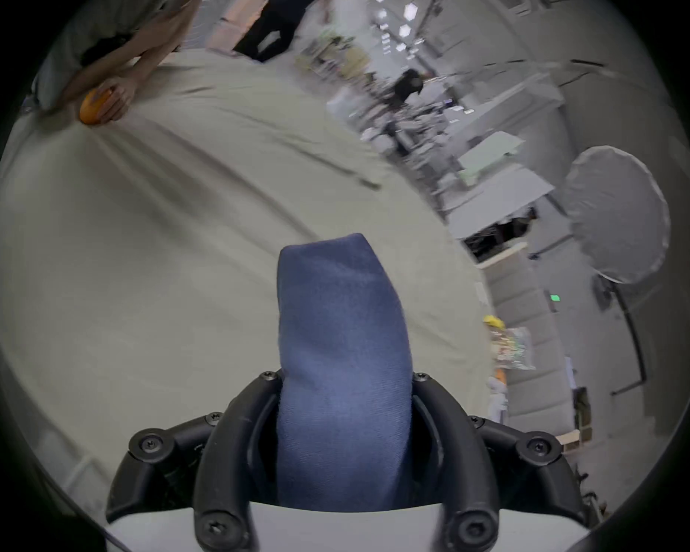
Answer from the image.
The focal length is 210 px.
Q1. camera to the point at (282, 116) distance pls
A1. Somewhere near 464 millimetres.

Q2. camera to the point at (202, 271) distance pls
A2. Somewhere near 202 millimetres.

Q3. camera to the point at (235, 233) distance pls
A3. Somewhere near 251 millimetres.

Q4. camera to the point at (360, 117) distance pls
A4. Somewhere near 3315 millimetres.

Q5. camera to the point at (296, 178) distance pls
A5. Somewhere near 383 millimetres.

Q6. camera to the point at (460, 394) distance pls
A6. Somewhere near 459 millimetres.

